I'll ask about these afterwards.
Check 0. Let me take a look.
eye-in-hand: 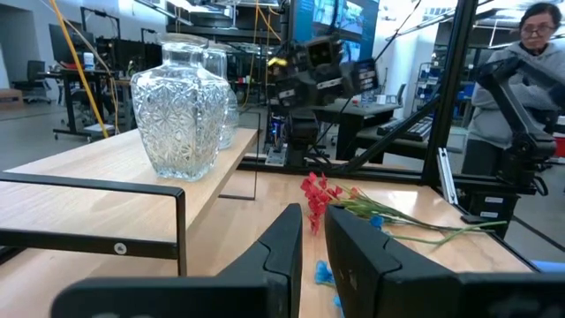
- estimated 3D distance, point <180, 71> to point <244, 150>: 0.184m
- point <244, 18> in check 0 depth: 4.019m
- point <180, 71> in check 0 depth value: 0.252m
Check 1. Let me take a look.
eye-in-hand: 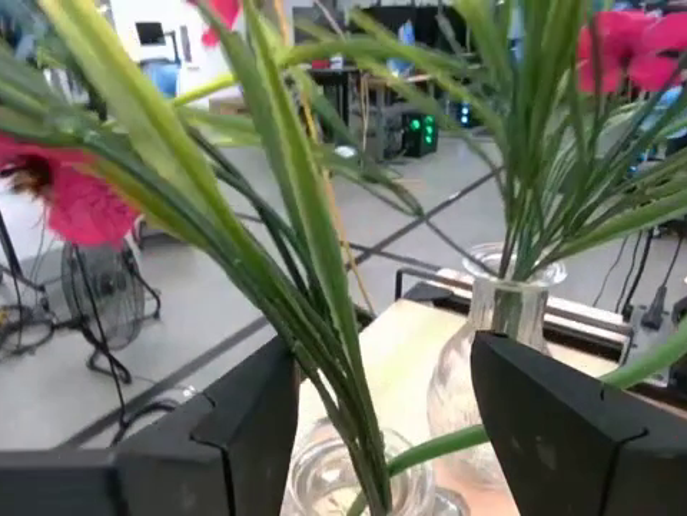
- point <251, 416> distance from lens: 0.068m
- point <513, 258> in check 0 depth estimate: 0.467m
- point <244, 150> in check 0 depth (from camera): 0.421m
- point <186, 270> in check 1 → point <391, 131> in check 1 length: 3.013m
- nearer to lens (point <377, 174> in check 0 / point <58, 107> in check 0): point <377, 174> in check 0
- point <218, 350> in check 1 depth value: 2.110m
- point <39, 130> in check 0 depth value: 3.883m
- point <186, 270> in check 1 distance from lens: 2.840m
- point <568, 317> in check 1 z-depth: 0.680m
